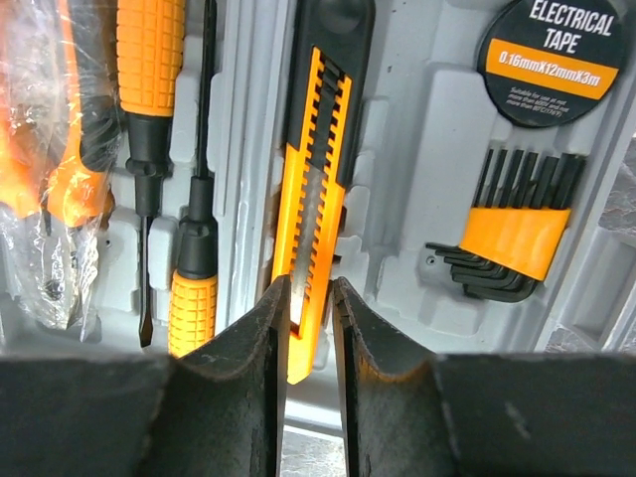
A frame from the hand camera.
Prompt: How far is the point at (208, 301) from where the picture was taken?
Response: 167 millimetres, roughly.

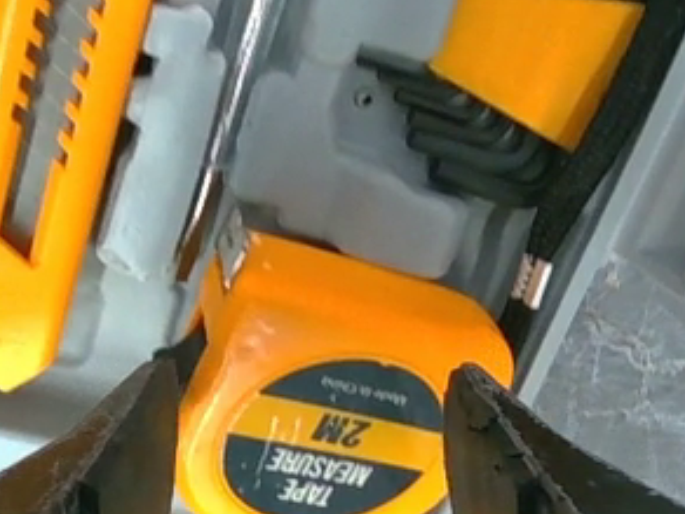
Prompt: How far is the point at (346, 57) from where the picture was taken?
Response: 156 millimetres, roughly.

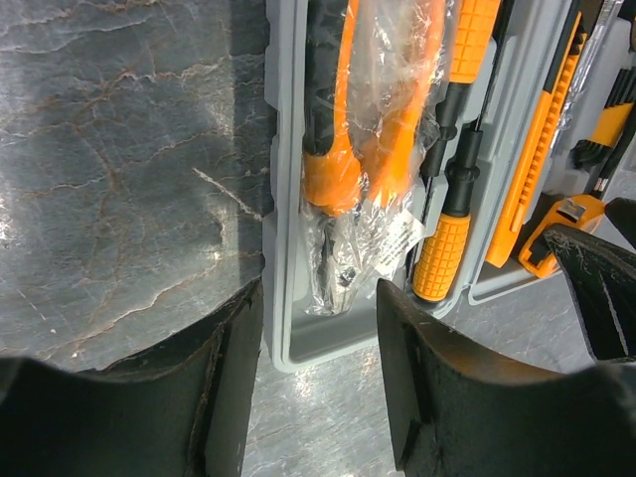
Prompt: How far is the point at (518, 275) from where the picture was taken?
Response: 267 millimetres, roughly.

